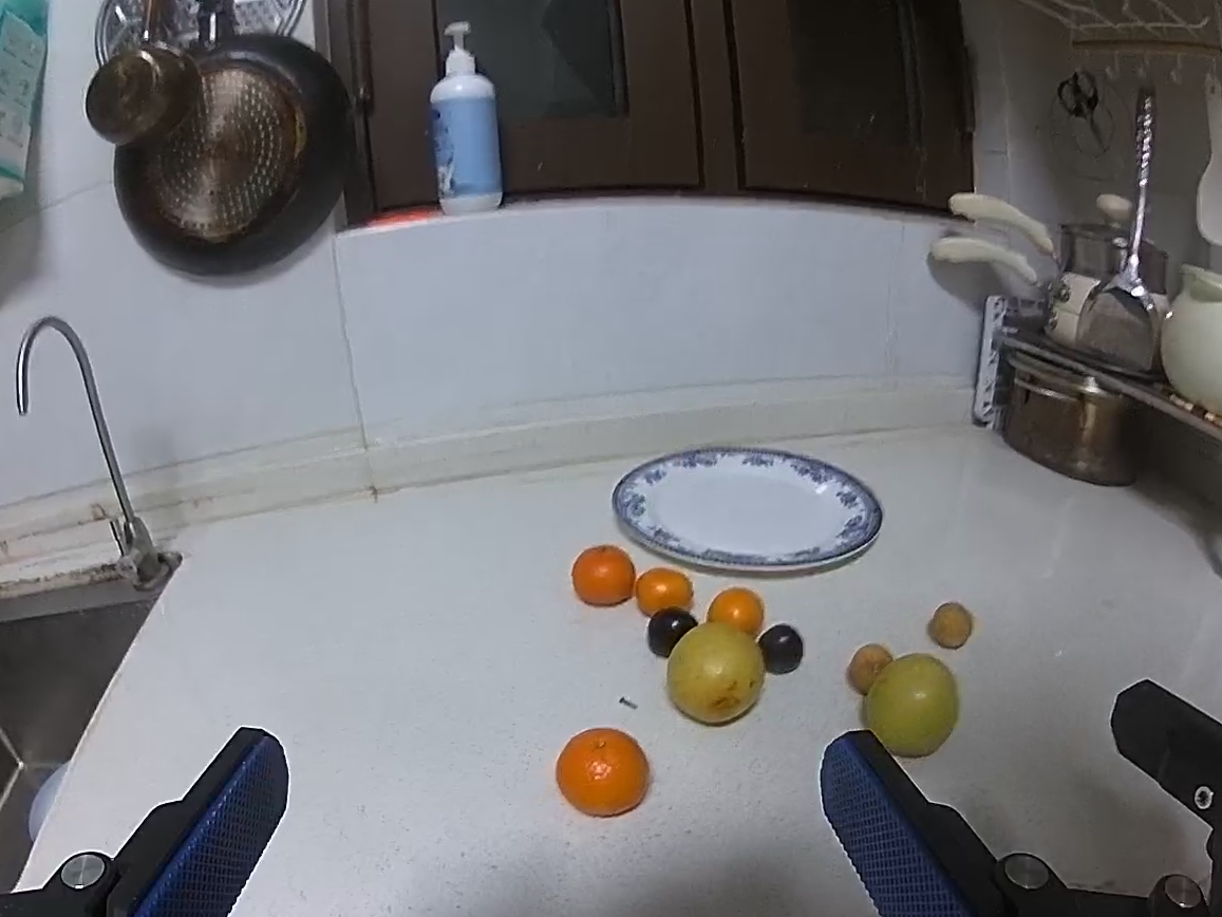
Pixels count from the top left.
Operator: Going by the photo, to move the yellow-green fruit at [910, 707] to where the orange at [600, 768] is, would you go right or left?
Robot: Left.
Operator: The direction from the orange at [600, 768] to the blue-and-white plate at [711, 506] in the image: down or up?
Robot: Up.
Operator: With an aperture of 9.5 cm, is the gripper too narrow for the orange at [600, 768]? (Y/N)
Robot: N.
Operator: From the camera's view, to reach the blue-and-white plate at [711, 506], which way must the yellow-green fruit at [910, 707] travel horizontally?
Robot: Left.
